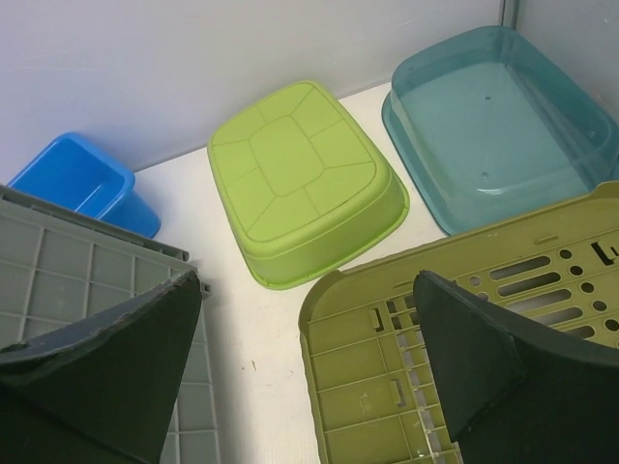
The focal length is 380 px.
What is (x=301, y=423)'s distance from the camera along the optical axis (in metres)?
0.46

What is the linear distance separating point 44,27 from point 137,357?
69.6cm

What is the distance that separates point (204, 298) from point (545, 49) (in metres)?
0.67

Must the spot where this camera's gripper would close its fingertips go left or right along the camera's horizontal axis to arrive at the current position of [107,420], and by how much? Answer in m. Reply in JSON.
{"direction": "left", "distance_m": 0.043}

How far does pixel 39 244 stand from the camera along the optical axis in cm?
39.3

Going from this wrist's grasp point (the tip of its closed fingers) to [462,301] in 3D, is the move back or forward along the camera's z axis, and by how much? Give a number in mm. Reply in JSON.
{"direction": "back", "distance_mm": 42}

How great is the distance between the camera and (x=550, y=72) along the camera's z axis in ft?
1.68

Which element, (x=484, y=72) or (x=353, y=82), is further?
(x=353, y=82)

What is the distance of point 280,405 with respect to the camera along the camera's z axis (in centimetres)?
47.4

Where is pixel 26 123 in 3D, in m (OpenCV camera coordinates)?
(-0.536, -0.210, 0.702)

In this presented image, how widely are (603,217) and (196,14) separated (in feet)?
1.98

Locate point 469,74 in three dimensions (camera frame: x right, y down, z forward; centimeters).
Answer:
(26.3, -26.5, 61.9)

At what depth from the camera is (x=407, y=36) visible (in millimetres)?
658

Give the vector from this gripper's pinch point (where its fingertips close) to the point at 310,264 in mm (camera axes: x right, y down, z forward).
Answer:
(1, 24, 385)

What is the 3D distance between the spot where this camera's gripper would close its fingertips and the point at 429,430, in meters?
0.21

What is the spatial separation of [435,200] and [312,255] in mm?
190

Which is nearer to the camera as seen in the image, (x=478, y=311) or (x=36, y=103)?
(x=478, y=311)

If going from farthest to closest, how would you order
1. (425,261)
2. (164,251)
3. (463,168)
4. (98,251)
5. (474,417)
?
(164,251) > (463,168) > (98,251) > (425,261) > (474,417)

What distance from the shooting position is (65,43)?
595 millimetres

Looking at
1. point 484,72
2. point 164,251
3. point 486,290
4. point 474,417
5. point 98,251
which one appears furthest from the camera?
point 484,72

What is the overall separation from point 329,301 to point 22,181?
0.70 metres

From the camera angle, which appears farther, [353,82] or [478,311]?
[353,82]

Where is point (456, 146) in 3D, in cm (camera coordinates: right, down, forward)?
(20.3, -12.4, 52.5)

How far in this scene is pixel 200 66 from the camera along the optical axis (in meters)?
0.65

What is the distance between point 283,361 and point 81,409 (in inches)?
17.75

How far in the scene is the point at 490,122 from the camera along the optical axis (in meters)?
0.55

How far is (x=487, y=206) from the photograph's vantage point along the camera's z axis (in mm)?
450
